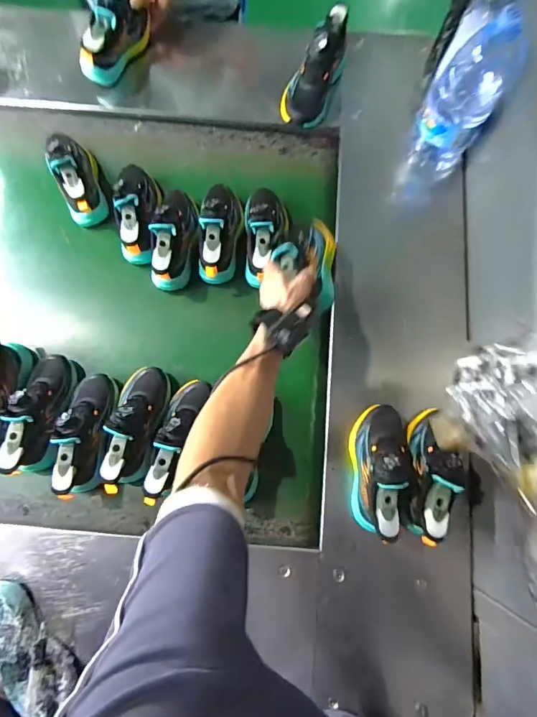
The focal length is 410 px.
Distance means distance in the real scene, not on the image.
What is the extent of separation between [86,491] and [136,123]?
710 mm

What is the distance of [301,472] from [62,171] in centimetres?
65.8

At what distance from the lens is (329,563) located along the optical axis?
2.094 ft

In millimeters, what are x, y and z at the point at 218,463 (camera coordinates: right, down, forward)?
(-44, 92, 357)

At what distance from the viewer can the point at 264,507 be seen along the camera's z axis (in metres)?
0.69

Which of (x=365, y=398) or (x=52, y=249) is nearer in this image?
(x=365, y=398)

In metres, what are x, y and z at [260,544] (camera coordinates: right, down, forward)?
(-0.014, 0.304, 0.665)

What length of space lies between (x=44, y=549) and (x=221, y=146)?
799 mm

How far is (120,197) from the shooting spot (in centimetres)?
68.4

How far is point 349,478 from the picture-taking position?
2.175 ft

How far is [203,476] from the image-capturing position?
34.7 centimetres

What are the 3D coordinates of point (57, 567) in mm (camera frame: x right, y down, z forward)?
(-337, 333, 647)

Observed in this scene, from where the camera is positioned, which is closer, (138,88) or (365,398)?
(365,398)

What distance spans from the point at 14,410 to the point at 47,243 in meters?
0.35

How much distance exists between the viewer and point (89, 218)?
74.6 cm

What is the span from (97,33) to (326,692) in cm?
115.6

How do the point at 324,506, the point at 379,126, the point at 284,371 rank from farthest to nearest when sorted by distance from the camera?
the point at 379,126 > the point at 284,371 > the point at 324,506

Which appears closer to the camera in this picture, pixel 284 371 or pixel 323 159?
pixel 284 371

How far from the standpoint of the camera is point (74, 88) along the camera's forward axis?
0.83m

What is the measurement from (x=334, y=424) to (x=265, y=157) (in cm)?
55.3

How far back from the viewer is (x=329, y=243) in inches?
26.82

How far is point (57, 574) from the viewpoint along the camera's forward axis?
0.64 metres

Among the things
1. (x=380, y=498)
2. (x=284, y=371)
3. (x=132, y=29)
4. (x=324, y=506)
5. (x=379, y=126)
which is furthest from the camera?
(x=379, y=126)
